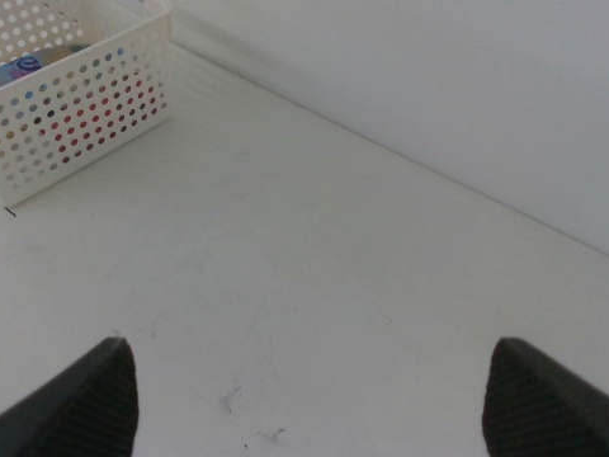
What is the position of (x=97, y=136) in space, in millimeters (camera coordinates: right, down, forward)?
(-233, -103, 633)

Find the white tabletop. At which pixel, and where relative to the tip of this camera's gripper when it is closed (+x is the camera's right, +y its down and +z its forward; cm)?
[293, 265], offset (-1.2, 0.5, 45.9)

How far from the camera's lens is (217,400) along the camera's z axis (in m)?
0.474

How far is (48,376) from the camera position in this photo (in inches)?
18.73

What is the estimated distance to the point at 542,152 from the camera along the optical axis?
594 millimetres

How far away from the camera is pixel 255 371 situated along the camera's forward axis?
0.496m

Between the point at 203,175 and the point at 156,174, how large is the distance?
0.054 m

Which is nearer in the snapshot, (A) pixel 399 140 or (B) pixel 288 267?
(B) pixel 288 267

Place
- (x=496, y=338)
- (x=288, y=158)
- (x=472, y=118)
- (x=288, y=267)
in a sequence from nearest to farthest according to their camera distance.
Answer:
(x=496, y=338) → (x=288, y=267) → (x=472, y=118) → (x=288, y=158)

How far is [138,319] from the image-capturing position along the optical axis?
520 mm

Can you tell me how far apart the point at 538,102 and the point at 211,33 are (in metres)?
0.437

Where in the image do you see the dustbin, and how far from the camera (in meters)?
[65, 108], 0.574 meters

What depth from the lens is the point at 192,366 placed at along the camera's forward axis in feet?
1.618

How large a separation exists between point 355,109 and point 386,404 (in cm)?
36.7

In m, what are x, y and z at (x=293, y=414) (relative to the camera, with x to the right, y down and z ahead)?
(-0.009, 0.153, 0.472)

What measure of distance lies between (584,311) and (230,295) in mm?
339

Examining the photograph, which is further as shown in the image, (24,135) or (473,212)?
(473,212)

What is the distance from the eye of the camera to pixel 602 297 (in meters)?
0.581

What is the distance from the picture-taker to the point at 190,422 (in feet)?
1.510
